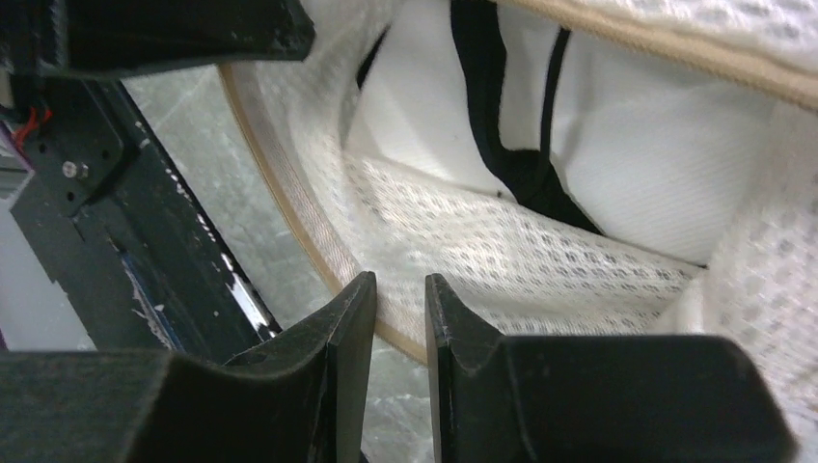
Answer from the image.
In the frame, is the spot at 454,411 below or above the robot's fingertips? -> below
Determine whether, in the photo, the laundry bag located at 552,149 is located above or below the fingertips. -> above
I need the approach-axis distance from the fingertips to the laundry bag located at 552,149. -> 0.046m
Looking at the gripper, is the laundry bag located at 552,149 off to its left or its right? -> right
